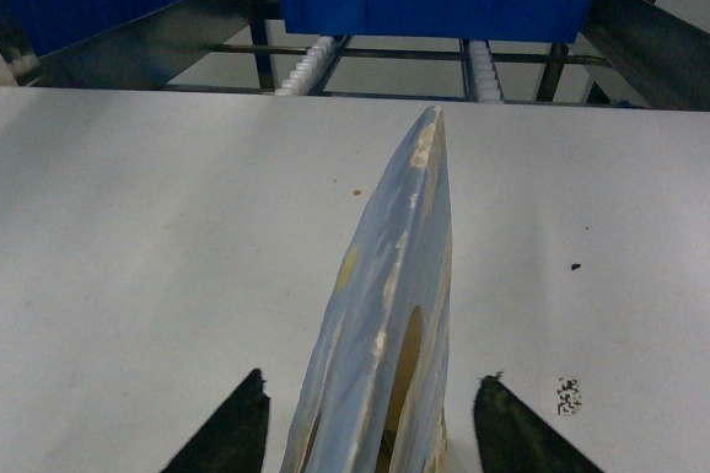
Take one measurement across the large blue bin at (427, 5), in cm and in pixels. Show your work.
Physical span ≈ 43.4 cm
Edge pixels: (281, 5), (589, 5)
Span in pixels = 589 − 281 = 308 px
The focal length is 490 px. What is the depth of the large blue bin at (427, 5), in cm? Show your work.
Depth = focal length × physical span ÷ span in pixels = 490 × 43.4 ÷ 308 = 69.0 cm
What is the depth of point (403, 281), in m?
0.086
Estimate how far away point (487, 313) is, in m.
0.242
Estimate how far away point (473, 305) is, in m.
0.247
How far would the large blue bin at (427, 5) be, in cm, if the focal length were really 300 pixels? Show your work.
Depth = focal length × physical span ÷ span in pixels = 300 × 43.4 ÷ 308 = 42.3 cm
